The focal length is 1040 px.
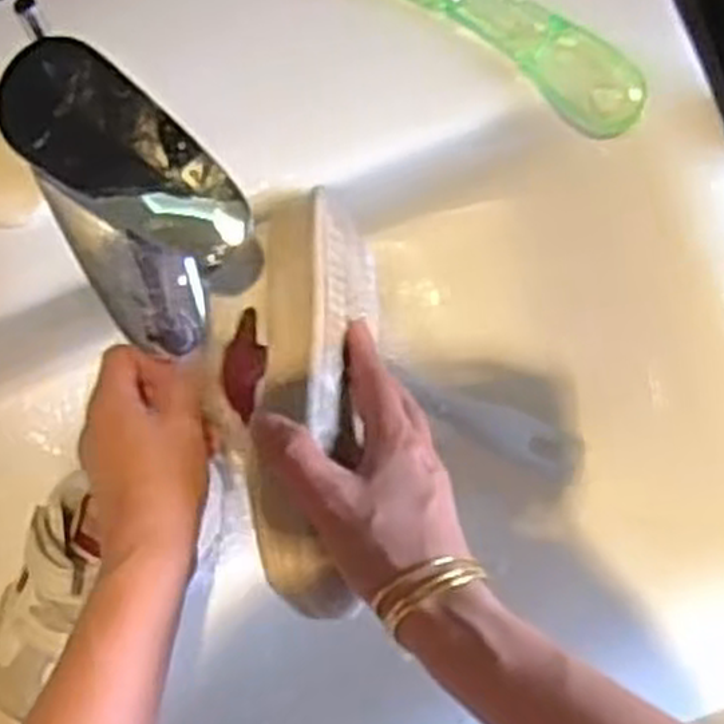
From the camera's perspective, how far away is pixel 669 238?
534 mm

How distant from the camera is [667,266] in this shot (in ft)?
1.764

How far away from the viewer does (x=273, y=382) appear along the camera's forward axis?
434 mm

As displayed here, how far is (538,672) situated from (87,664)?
15.9cm

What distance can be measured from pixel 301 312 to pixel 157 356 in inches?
2.56

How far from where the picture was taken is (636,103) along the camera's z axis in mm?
515

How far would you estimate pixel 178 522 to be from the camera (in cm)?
40.5

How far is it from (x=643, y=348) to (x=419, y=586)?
239 millimetres

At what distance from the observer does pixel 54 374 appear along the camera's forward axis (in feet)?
1.950

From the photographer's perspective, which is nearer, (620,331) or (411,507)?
(411,507)

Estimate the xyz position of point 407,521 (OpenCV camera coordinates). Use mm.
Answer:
(16, 60, 381)

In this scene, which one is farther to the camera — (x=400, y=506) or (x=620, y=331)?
(x=620, y=331)

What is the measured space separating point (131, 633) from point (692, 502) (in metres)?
0.299

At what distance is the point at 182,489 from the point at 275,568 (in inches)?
1.95

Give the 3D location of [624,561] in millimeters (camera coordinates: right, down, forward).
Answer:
(134, 104, 530)

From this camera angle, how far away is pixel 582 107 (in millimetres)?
524

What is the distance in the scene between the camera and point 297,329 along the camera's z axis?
44.3 cm

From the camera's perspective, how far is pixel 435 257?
0.599 m

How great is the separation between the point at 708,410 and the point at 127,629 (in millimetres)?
315

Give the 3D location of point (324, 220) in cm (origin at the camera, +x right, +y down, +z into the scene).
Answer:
(-1.7, -5.9, 46.7)
